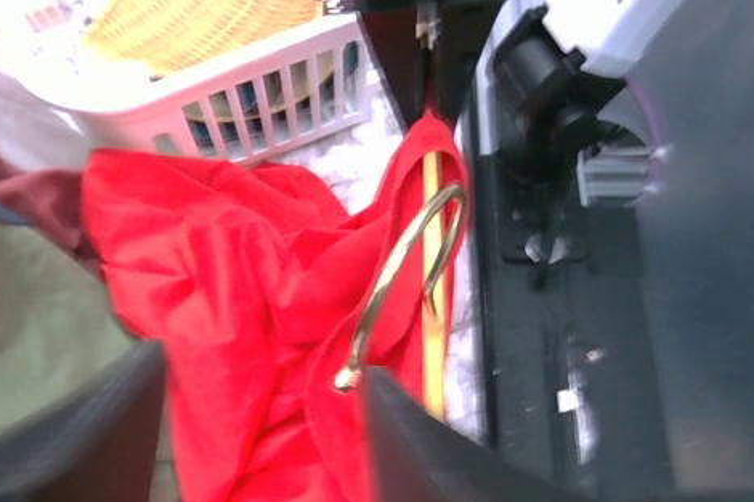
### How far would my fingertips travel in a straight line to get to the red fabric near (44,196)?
35.2 cm

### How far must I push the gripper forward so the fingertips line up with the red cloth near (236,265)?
21.7 cm

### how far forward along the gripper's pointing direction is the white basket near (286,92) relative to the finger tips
38.0 cm

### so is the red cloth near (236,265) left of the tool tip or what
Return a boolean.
true

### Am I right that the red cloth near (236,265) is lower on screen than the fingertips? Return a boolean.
false

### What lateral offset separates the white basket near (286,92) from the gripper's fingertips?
right by 0.5 cm

